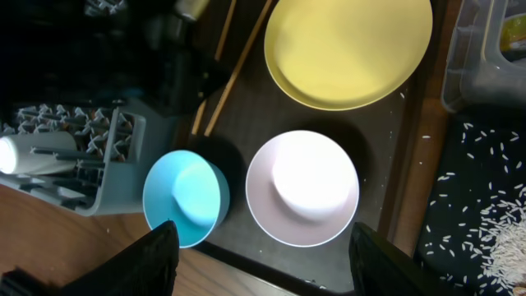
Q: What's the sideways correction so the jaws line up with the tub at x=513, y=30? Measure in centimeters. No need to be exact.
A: About 22 centimeters right, I think.
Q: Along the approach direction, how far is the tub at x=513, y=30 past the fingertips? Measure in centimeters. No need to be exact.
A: I'd say 19 centimeters.
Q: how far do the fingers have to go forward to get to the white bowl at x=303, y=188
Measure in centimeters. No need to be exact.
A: Approximately 19 centimeters.
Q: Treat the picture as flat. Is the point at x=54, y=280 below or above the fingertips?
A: In the picture, the point at x=54, y=280 is below the fingertips.
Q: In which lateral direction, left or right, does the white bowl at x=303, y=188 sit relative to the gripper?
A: It's right for the white bowl at x=303, y=188.
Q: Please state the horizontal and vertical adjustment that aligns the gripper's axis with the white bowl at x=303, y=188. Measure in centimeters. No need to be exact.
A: Move the gripper 5 centimeters right and 10 centimeters down.
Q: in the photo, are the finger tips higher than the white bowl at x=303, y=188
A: No.
